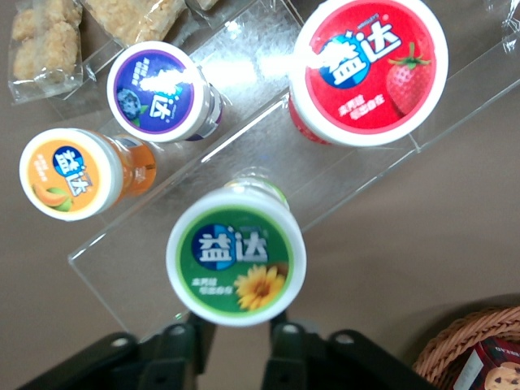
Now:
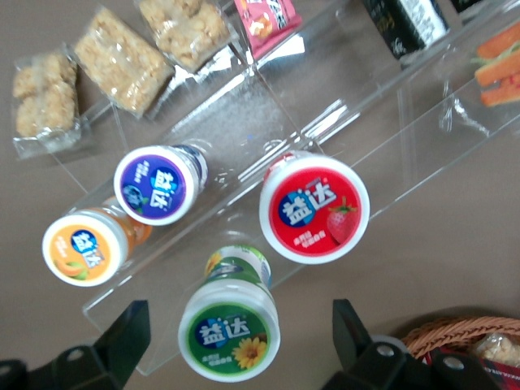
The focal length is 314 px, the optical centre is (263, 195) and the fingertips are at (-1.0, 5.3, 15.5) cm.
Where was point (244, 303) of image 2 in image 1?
[267, 214]
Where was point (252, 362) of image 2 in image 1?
[258, 303]
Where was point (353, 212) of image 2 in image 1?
[425, 66]
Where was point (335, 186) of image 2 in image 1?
[400, 27]
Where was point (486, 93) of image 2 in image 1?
out of view
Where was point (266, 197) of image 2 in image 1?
[303, 47]
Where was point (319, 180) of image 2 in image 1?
[377, 18]
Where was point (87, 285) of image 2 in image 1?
[70, 219]
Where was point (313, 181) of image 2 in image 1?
[368, 20]
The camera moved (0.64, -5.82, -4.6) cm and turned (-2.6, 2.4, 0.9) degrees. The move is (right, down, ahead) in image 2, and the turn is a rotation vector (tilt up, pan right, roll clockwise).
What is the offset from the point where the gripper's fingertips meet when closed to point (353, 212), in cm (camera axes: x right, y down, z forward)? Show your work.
In image 1: (425, 66)
Lens distortion: small
Corrected for the turn = (425, 66) rotated by (2.6, -2.4, -0.9) degrees = (410, 49)
Disparity in y = 49 - 212 = -163 px
Pixels from centre = 49 - 195 = -146 px
Depth = (focal length × move down - pixels from centre × move ahead) / disparity = (314 × (-5.82) - (-146) × (-4.6)) / (-163) = (-1827.48 - 671.6) / (-163) = -2499.08 / (-163) = 15.3 cm
Right of the camera = (x - centre x) × depth / focal length = (353 - 263) × 15.3 / 314 = 4.4 cm
Down from the camera = (y - centre y) × depth / focal length = (212 - 195) × 15.3 / 314 = 0.8 cm
From the fingertips = (right, down, depth) - fingertips = (4.4, 0.8, 15.3) - (-1.0, 5.3, 15.5) = (5.4, -4.5, -0.2) cm
Would the fingertips close on that exact spot? no
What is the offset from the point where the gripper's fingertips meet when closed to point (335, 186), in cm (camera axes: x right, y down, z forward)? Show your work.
In image 1: (400, 27)
Lens distortion: small
Corrected for the turn = (400, 27) rotated by (2.6, -2.4, -0.9) degrees = (385, 9)
Disparity in y = 9 - 186 = -177 px
Pixels from centre = 9 - 195 = -186 px
Depth = (focal length × move down - pixels from centre × move ahead) / disparity = (314 × (-5.82) - (-186) × (-4.6)) / (-177) = (-1827.48 - 855.6) / (-177) = -2683.08 / (-177) = 15.2 cm
Right of the camera = (x - centre x) × depth / focal length = (335 - 263) × 15.2 / 314 = 3.5 cm
Down from the camera = (y - centre y) × depth / focal length = (186 - 195) × 15.2 / 314 = -0.4 cm
From the fingertips = (right, down, depth) - fingertips = (3.5, -0.4, 15.2) - (-1.0, 5.3, 15.5) = (4.5, -5.7, -0.3) cm
Would the fingertips close on that exact spot? no
